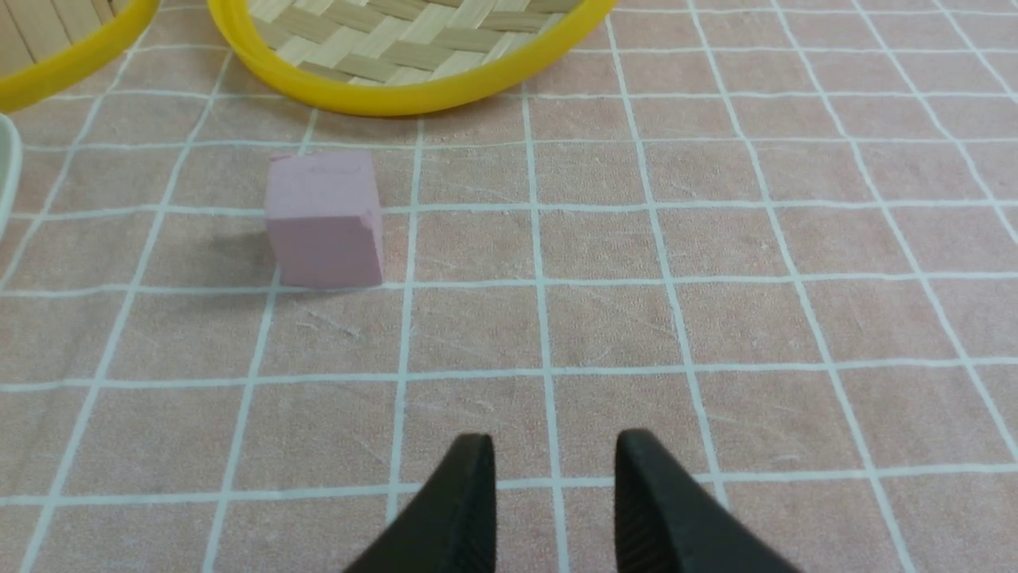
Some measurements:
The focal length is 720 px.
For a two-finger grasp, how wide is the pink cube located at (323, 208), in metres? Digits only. 0.037
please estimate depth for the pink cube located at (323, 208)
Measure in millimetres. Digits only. 240
